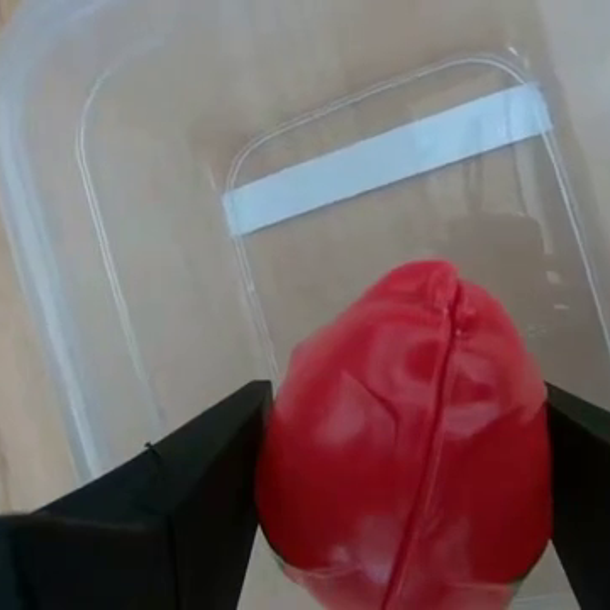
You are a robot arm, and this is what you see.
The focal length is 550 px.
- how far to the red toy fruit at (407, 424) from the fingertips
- 0.040 m
